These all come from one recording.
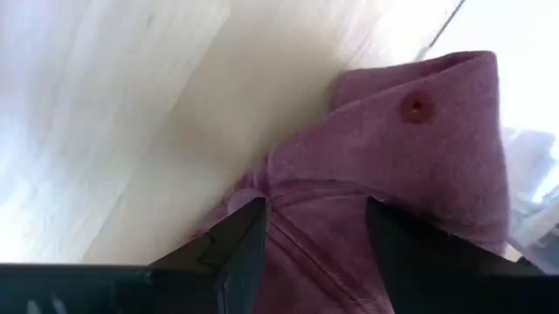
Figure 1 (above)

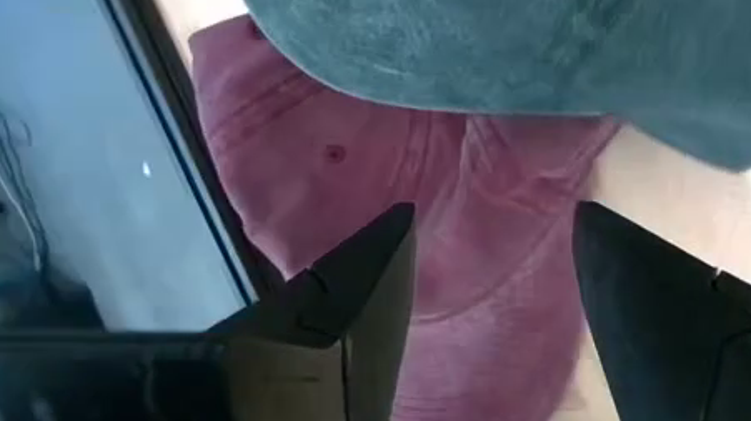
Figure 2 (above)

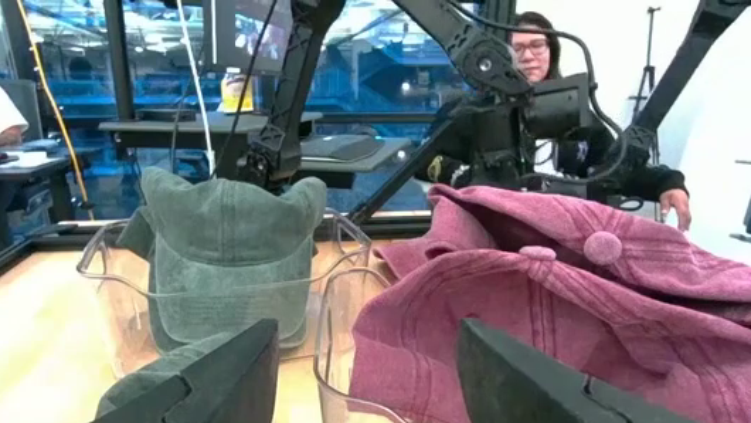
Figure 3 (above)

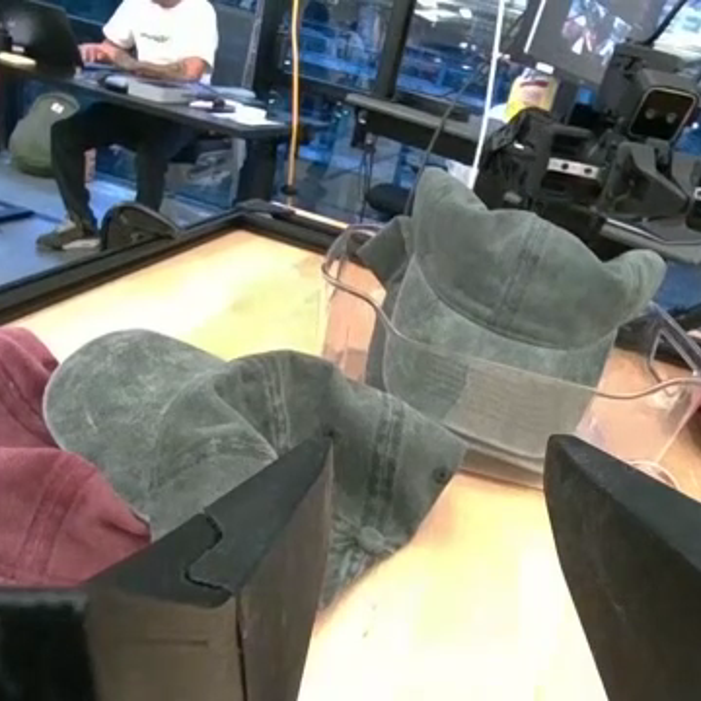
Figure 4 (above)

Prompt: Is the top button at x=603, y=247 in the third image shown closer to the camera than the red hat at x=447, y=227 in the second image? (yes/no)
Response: No.

